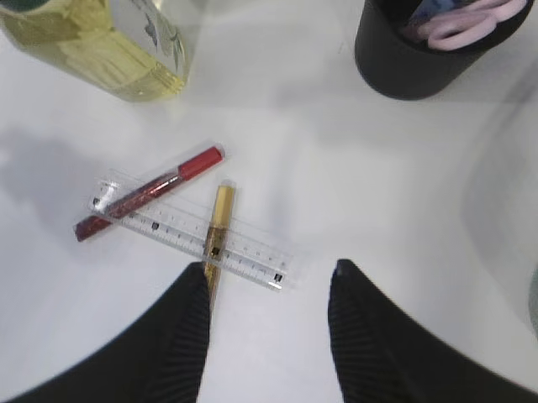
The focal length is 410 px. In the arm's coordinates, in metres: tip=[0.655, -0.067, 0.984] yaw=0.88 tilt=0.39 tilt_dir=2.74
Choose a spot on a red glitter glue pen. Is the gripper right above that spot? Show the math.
Red glitter glue pen: pixel (169, 180)
Where the gripper would land: (291, 205)
Offset right in the picture ≈ -0.093 m
Offset up in the picture ≈ 0.019 m
Picture right, in the arm's axes = (cos(yaw), sin(yaw)) = (cos(0.88), sin(0.88)) = (0.637, 0.771)
Picture up, in the arm's axes = (-sin(yaw), cos(yaw)) = (-0.771, 0.637)
Move = offset right × picture right + offset up × picture up = -0.093 × (0.637, 0.771) + 0.019 × (-0.771, 0.637) = (-0.074, -0.060) m
New position = tip + move = (0.655, -0.067) + (-0.074, -0.060) = (0.581, -0.127) m
Length of the move = √((-0.074)² + (-0.060)²) = 0.095 m
Lined up (within 0.02 m)? 0.095 ≥ 0.02, so no
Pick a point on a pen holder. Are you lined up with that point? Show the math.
Pen holder: pixel (402, 69)
Where the gripper would land: (291, 205)
Offset right in the picture ≈ 0.068 m
Offset up in the picture ≈ 0.087 m
Picture right, in the arm's axes = (cos(yaw), sin(yaw)) = (cos(0.88), sin(0.88)) = (0.637, 0.771)
Picture up, in the arm's axes = (-sin(yaw), cos(yaw)) = (-0.771, 0.637)
Move = offset right × picture right + offset up × picture up = 0.068 × (0.637, 0.771) + 0.087 × (-0.771, 0.637) = (-0.024, 0.108) m
New position = tip + move = (0.655, -0.067) + (-0.024, 0.108) = (0.631, 0.041) m
Length of the move = √((-0.024)² + 0.108²) = 0.111 m
Lined up (within 0.02 m)? 0.111 ≥ 0.02, so no
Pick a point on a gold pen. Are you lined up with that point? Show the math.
Gold pen: pixel (215, 239)
Where the gripper would land: (291, 205)
Offset right in the picture ≈ -0.057 m
Offset up in the picture ≈ -0.025 m
Picture right, in the arm's axes = (cos(yaw), sin(yaw)) = (cos(0.88), sin(0.88)) = (0.637, 0.771)
Picture up, in the arm's axes = (-sin(yaw), cos(yaw)) = (-0.771, 0.637)
Move = offset right × picture right + offset up × picture up = -0.057 × (0.637, 0.771) + (-0.025) × (-0.771, 0.637) = (-0.017, -0.060) m
New position = tip + move = (0.655, -0.067) + (-0.017, -0.060) = (0.638, -0.127) m
Length of the move = √((-0.017)² + (-0.060)²) = 0.062 m
Lined up (within 0.02 m)? 0.062 ≥ 0.02, so no
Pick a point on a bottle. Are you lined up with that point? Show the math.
Bottle: pixel (118, 45)
Where the gripper would land: (291, 205)
Offset right in the picture ≈ -0.092 m
Offset up in the picture ≈ 0.097 m
Picture right, in the arm's axes = (cos(yaw), sin(yaw)) = (cos(0.88), sin(0.88)) = (0.637, 0.771)
Picture up, in the arm's axes = (-sin(yaw), cos(yaw)) = (-0.771, 0.637)
Move = offset right × picture right + offset up × picture up = -0.092 × (0.637, 0.771) + 0.097 × (-0.771, 0.637) = (-0.133, -0.009) m
New position = tip + move = (0.655, -0.067) + (-0.133, -0.009) = (0.522, -0.076) m
Length of the move = √((-0.133)² + (-0.009)²) = 0.133 m
Lined up (within 0.02 m)? 0.133 ≥ 0.02, so no
